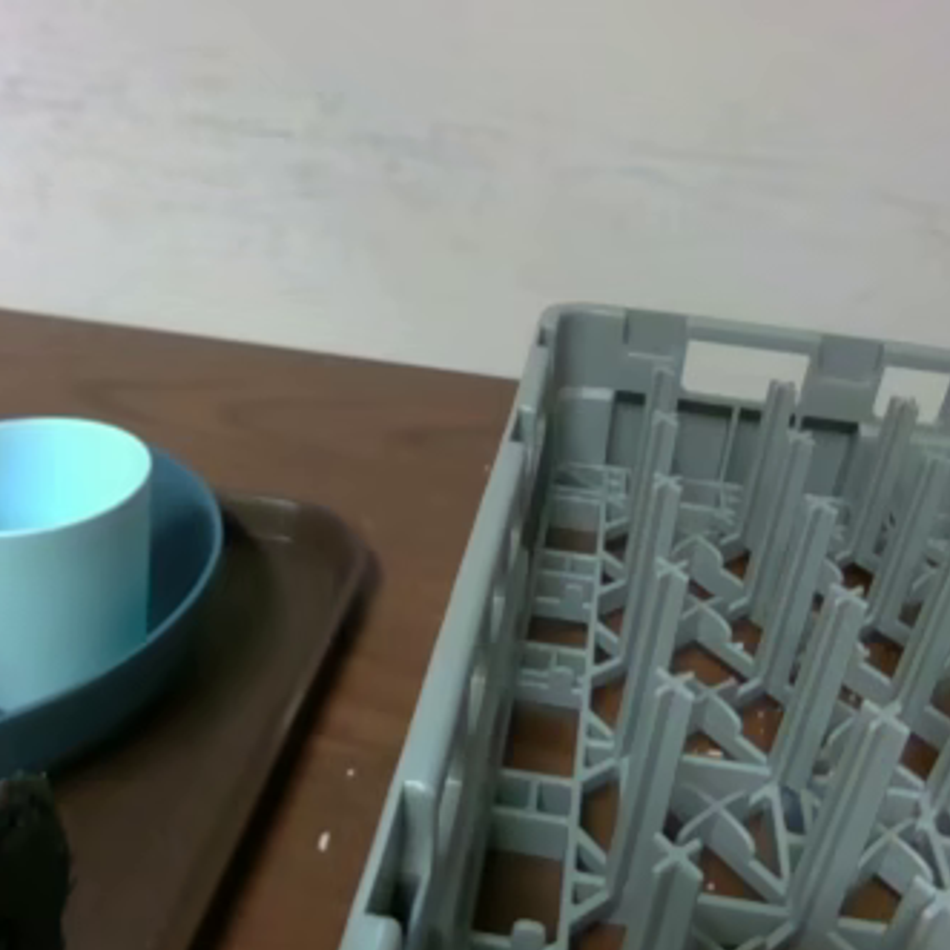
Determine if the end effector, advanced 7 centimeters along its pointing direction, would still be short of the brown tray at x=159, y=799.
yes
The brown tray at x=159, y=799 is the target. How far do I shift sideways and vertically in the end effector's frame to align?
11.2 centimeters left, 13.7 centimeters down
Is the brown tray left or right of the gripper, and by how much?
11.2 centimeters left
